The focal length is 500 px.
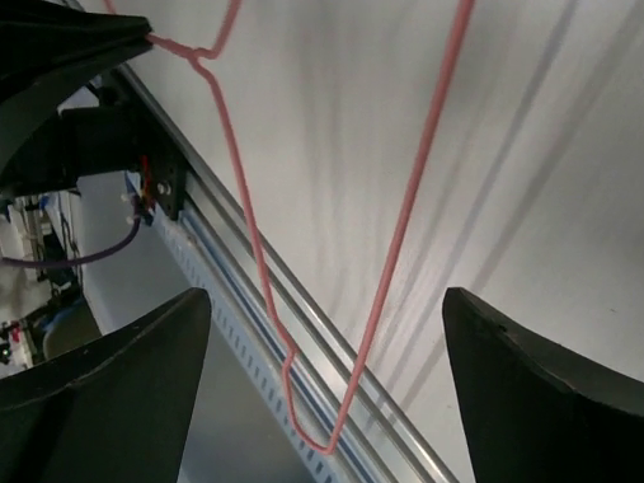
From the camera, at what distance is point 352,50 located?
22.7 cm

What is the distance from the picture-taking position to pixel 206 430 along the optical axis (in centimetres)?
55.2

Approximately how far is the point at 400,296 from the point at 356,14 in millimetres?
133

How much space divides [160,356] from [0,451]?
51 millimetres

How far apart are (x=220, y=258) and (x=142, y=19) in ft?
0.675

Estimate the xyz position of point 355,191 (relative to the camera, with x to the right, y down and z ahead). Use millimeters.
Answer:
(17, -25, 252)

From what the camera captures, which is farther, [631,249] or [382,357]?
[382,357]

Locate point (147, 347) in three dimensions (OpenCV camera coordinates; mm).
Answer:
(-35, 21, 102)

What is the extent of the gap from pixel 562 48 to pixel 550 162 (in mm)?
36

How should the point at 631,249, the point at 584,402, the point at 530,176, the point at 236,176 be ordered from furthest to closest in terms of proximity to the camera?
the point at 236,176 > the point at 530,176 > the point at 631,249 > the point at 584,402

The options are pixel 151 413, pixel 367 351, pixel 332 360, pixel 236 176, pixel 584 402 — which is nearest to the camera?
pixel 584 402

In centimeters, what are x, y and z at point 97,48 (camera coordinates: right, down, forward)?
(-10.0, -8.6, 22.1)

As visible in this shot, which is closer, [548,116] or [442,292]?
[548,116]

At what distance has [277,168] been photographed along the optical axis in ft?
1.004

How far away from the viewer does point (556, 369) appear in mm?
86

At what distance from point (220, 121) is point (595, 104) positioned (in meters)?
0.263

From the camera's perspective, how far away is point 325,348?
0.313 m

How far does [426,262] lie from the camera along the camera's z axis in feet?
0.730

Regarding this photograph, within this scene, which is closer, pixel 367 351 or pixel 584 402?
pixel 584 402

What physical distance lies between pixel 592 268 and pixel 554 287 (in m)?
0.016

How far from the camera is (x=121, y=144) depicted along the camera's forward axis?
458 millimetres

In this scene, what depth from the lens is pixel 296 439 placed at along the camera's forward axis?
372 mm

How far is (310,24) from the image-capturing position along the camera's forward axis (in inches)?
9.75
